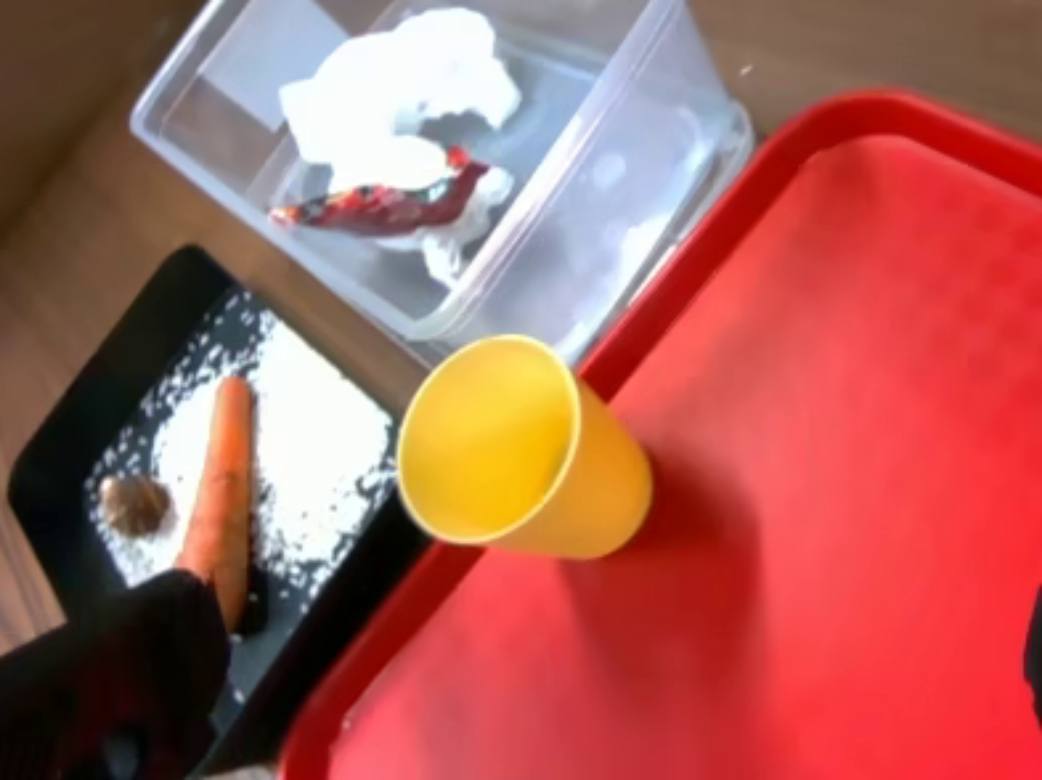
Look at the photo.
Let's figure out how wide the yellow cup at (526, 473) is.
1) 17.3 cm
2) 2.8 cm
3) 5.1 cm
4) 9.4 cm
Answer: 4) 9.4 cm
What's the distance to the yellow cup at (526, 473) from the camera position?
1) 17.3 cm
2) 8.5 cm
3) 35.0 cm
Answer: 3) 35.0 cm
